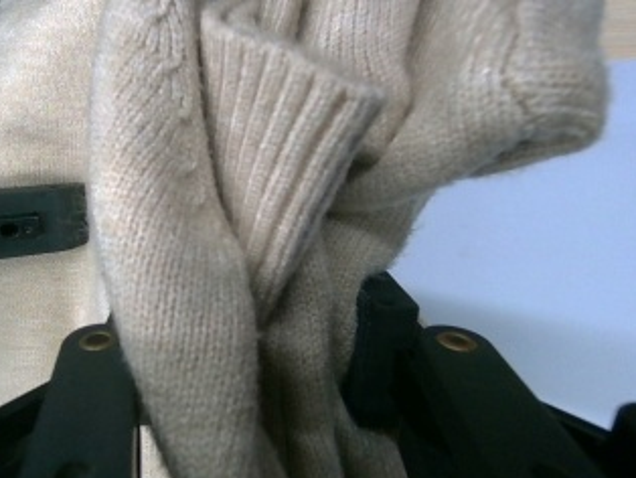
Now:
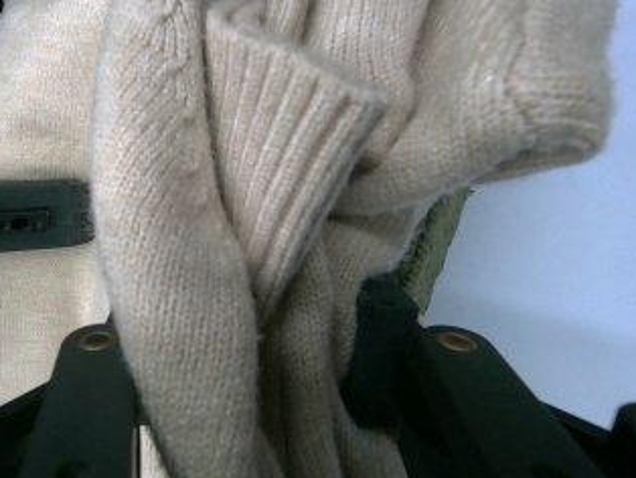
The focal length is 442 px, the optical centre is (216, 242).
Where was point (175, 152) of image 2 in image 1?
moved
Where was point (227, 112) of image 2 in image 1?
moved
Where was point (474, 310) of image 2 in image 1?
hidden
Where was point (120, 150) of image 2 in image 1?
moved
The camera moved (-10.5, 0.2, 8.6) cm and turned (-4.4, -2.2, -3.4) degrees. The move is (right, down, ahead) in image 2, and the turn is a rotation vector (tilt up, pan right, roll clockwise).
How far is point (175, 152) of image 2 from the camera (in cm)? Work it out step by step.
Match in image 1: it moved, so can't triangulate
Estimated depth ≈ 6.7 cm
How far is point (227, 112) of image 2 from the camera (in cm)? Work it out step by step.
Match in image 1: it moved, so can't triangulate
Estimated depth ≈ 7.0 cm
